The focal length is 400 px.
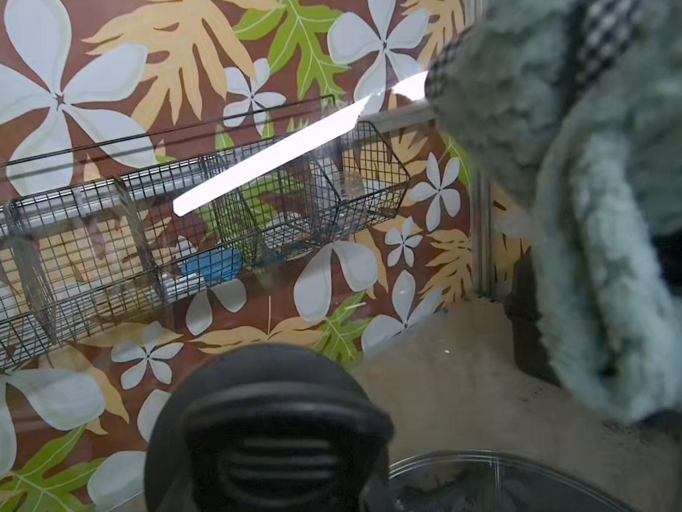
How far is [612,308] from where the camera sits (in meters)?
0.075

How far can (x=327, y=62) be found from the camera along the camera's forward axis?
2.069ft

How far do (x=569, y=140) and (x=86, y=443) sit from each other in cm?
65.2

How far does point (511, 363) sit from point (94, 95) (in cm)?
72.0

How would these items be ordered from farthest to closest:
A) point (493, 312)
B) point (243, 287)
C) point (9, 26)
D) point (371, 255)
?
point (493, 312), point (371, 255), point (243, 287), point (9, 26)

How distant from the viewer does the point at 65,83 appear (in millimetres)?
420

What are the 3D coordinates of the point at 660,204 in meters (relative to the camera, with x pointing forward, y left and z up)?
(0.082, -0.056, 0.009)

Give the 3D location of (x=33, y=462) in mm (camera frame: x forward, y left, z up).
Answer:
(485, 409, -257)

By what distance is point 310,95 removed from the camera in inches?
24.59

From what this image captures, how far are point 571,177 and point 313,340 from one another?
2.234 ft

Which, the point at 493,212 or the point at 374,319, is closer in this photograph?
the point at 374,319

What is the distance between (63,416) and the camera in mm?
497

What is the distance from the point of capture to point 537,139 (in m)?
0.083

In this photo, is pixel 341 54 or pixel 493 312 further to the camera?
pixel 493 312

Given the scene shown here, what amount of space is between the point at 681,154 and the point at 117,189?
1.650ft

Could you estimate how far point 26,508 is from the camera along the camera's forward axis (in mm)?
490

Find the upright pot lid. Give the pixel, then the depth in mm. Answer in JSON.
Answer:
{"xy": [21, 141], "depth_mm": 405}

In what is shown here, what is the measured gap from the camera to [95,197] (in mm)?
438
